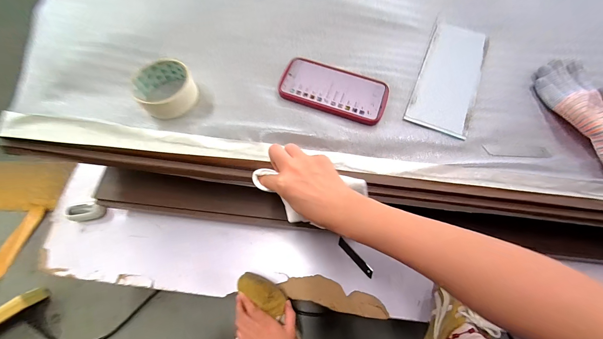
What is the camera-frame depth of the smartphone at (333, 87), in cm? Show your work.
Opposite edges: (281, 75), (385, 107)
True size across the view ≈ 17.3 cm
Apparent size = √((385 − 281)² + (107 − 75)²) = 109 px
Focal length ≈ 260 px
Depth = focal length × true size ÷ apparent size = 260 × 17.3 ÷ 109 = 41.3 cm
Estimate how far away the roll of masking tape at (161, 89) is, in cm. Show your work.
Opposite edges: (131, 88), (198, 88)
True size across the view ≈ 10.3 cm
Apparent size = 198 − 131 = 67 px
Depth = focal length × true size ÷ apparent size = 260 × 10.3 ÷ 67 = 40.0 cm
